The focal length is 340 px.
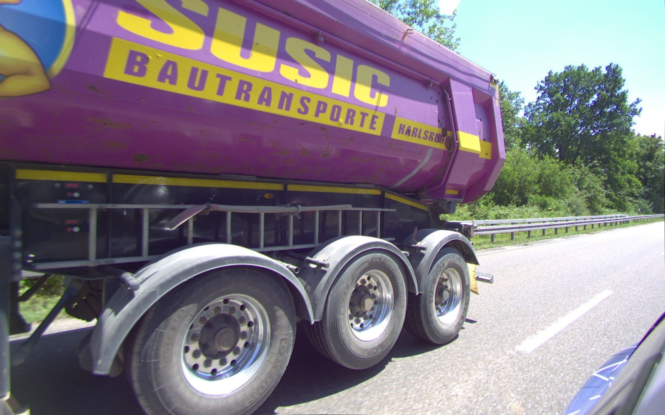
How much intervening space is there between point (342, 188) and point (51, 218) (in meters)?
2.22

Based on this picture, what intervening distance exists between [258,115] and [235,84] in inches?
9.7

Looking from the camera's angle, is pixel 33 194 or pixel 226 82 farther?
pixel 226 82

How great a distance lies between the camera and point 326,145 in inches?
113

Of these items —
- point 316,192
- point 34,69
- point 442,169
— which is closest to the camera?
point 34,69

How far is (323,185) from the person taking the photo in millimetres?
3179

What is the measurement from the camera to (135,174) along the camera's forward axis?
2152 millimetres

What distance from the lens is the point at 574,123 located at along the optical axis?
48089 mm

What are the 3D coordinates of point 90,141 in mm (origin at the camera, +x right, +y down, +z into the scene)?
(-1337, -338, 1932)

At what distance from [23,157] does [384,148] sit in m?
2.61

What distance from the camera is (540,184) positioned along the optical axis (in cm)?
3120

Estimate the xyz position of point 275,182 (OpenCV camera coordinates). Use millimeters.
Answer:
(-435, -171, 2856)

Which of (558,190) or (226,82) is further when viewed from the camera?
(558,190)

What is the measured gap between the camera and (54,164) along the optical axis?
1789 millimetres

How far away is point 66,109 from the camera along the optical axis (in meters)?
1.72

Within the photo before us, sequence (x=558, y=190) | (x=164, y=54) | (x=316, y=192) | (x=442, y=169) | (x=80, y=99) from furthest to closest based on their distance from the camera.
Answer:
1. (x=558, y=190)
2. (x=442, y=169)
3. (x=316, y=192)
4. (x=164, y=54)
5. (x=80, y=99)

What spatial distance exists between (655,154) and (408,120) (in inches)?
3605

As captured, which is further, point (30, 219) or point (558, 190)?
point (558, 190)

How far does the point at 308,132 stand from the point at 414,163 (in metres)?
1.54

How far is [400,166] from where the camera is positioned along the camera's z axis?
3.66 metres

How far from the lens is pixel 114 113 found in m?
1.86

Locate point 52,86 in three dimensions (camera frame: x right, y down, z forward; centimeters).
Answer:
(-130, -53, 162)

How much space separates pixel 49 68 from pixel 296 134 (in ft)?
4.83
